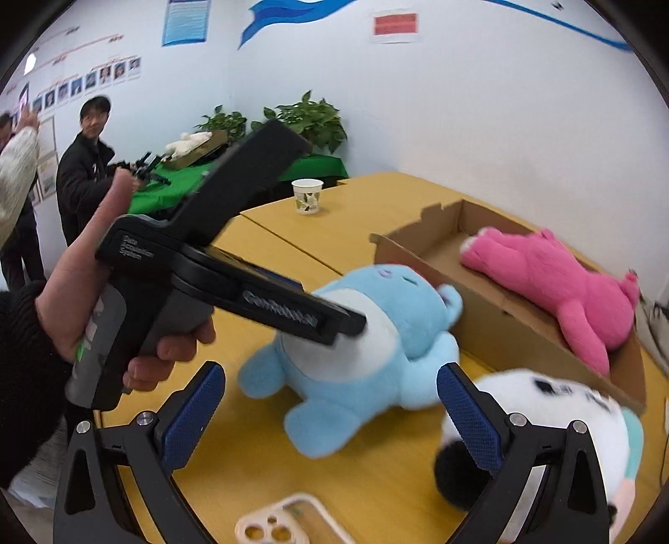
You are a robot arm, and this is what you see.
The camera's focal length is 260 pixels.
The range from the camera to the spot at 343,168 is 124.7 cm.
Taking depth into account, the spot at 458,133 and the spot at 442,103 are 14.0 cm apart.
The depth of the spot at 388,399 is 17.5 cm.
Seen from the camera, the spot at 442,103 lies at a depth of 73.0 cm.
